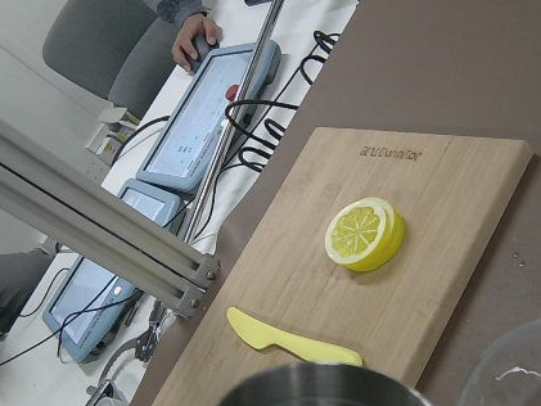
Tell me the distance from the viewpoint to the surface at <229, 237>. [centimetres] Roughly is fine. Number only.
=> 64
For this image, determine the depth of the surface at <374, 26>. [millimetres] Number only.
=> 683
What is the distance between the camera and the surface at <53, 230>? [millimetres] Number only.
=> 518
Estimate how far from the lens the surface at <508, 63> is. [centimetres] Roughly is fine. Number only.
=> 51
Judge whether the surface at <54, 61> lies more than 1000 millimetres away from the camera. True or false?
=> True
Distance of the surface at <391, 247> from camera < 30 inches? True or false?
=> True
